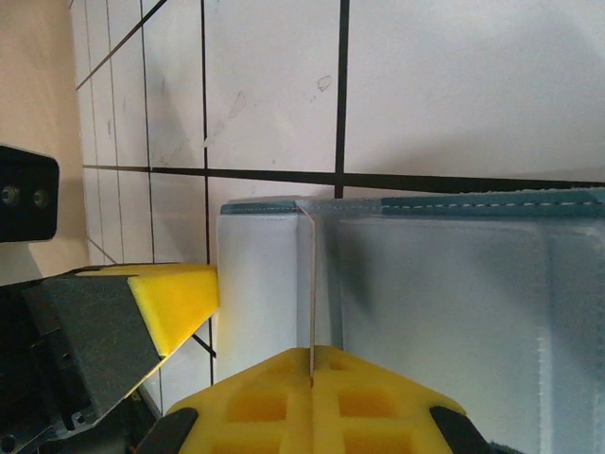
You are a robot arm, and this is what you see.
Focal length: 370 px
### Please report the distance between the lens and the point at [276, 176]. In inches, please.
5.7

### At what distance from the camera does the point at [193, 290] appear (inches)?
6.3

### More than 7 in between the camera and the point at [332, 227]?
No

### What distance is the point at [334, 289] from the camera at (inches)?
4.6

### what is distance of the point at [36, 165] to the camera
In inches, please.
7.0

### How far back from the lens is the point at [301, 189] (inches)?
5.2

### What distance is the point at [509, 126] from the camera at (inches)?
3.0

